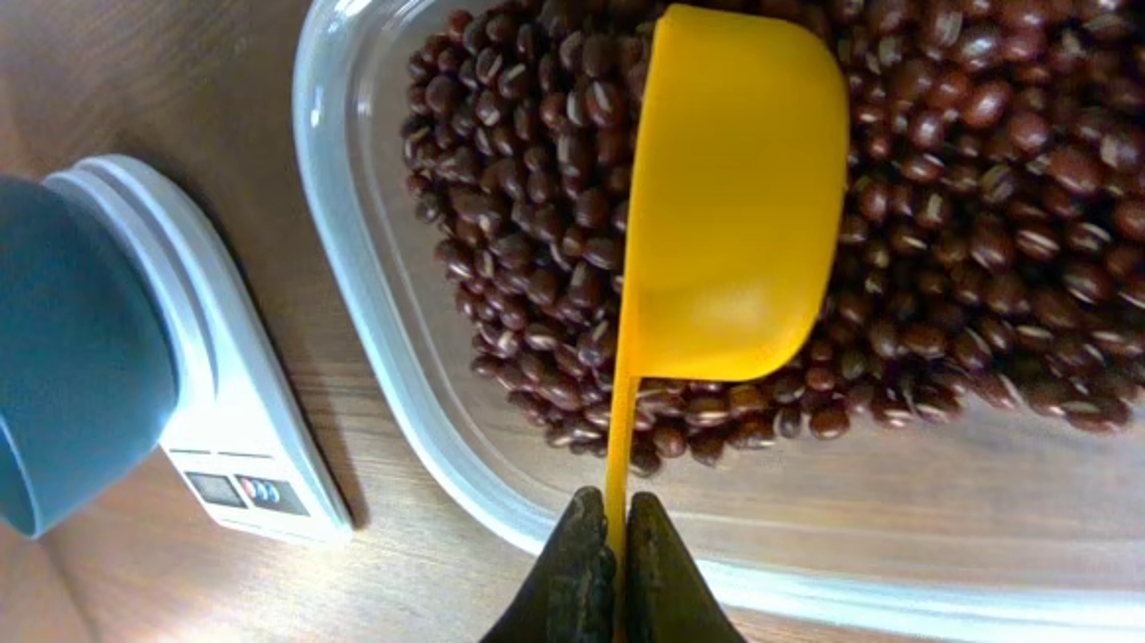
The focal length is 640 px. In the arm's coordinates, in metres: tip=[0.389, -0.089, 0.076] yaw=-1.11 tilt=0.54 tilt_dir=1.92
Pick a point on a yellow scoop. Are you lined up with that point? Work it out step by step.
Yellow scoop: at (740, 158)
Going straight down, the gripper lands at: (715, 416)
Offset right in the picture ≈ 0.005 m
Offset up in the picture ≈ 0.050 m
Picture right, in the arm's axes = (cos(yaw), sin(yaw)) = (cos(-1.11), sin(-1.11)) = (0.445, -0.896)
Picture up, in the arm's axes = (-sin(yaw), cos(yaw)) = (0.896, 0.445)
Move = offset right · picture right + offset up · picture up = 0.005 · (0.445, -0.896) + 0.050 · (0.896, 0.445) = (0.047, 0.018) m
Goal = tip + move = (0.389, -0.089) + (0.047, 0.018) = (0.436, -0.071) m
Distance to move = √(0.047² + 0.018²) = 0.050 m
Lined up (within 0.02 m)? 0.050 ≥ 0.02, so no
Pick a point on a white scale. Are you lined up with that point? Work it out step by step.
White scale: at (239, 443)
Going straight down, the gripper lands at: (715, 416)
Offset right in the picture ≈ -0.271 m
Offset up in the picture ≈ -0.126 m
Picture right, in the arm's axes = (cos(yaw), sin(yaw)) = (cos(-1.11), sin(-1.11)) = (0.445, -0.896)
Picture up, in the arm's axes = (-sin(yaw), cos(yaw)) = (0.896, 0.445)
Move = offset right · picture right + offset up · picture up = -0.271 · (0.445, -0.896) + (-0.126) · (0.896, 0.445) = (-0.233, 0.187) m
Goal = tip + move = (0.389, -0.089) + (-0.233, 0.187) = (0.156, 0.098) m
Distance to move = √((-0.233)² + 0.187²) = 0.299 m
Lined up (within 0.02 m)? 0.299 ≥ 0.02, so no
